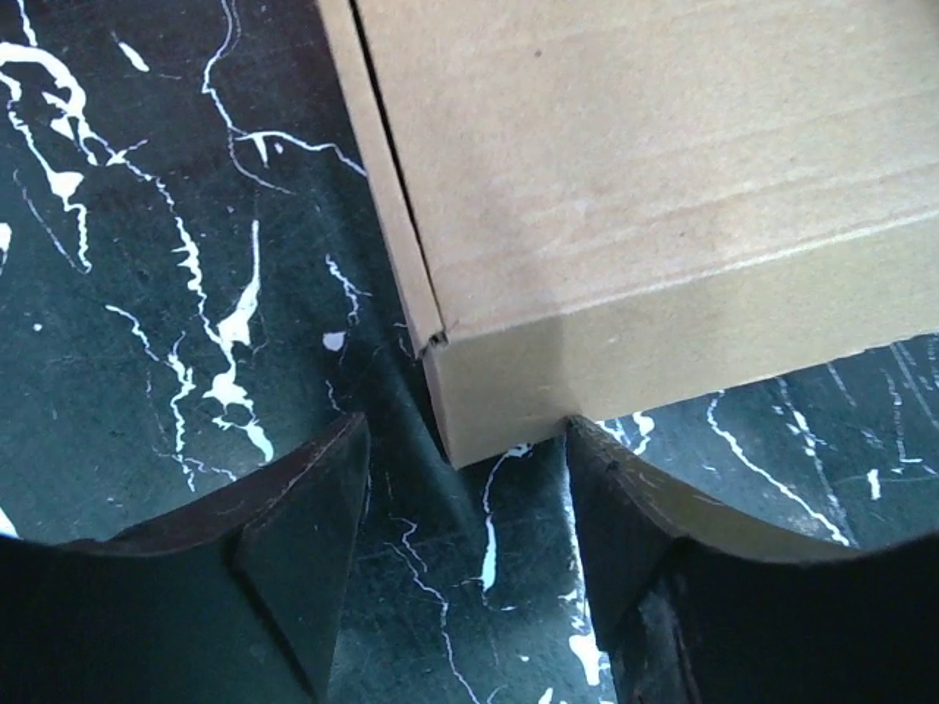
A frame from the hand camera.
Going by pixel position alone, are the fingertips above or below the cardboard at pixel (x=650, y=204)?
below
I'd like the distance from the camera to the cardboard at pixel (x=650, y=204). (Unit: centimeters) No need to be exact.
~11 centimetres
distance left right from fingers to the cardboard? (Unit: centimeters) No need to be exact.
4 centimetres to the right
